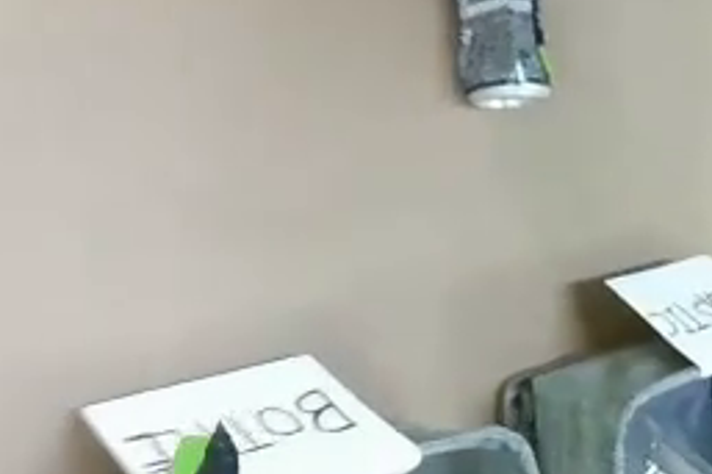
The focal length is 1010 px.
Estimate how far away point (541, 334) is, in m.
0.666
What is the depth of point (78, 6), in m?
0.468
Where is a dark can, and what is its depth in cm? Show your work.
Position in the image: (505, 73)
Edges: (457, 17), (537, 12)
Apparent size = √((537 − 457)² + (17 − 12)²) = 80 px
Real size ≈ 5.0 cm
Distance = focal length × real size / apparent size = 1010 × 5.0 / 80 = 63.1 cm
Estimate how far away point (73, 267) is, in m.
0.457
